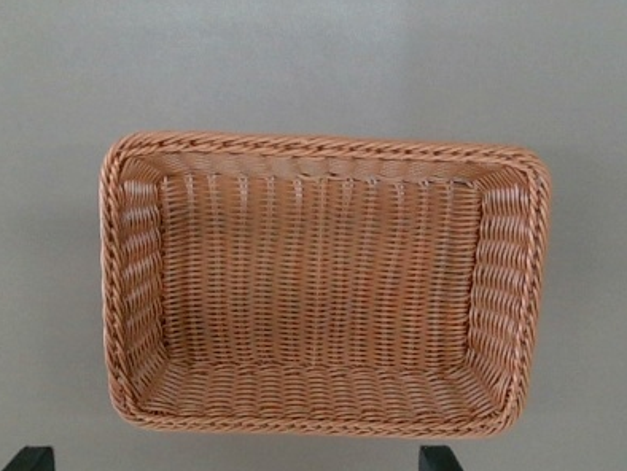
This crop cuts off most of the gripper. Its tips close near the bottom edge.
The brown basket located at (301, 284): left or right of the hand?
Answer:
My answer: right.
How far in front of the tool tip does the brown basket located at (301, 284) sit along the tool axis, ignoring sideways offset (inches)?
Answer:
Approx. 14.5 in.
